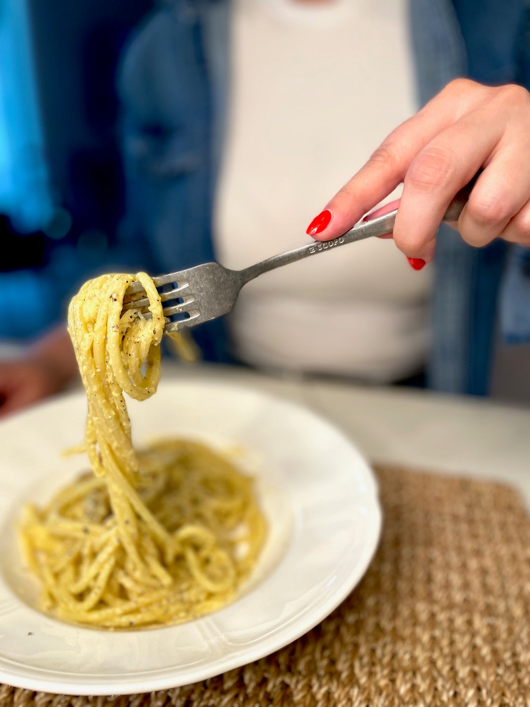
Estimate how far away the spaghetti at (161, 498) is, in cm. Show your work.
Opposite edges: (143, 272), (143, 628)
Real span: about 19.9 cm
Span in pixels = 628 - 272 = 356 px
Focal length: about 550 px
Distance = focal length * real span / span in pixels = 550 * 19.9 / 356 = 30.7 cm
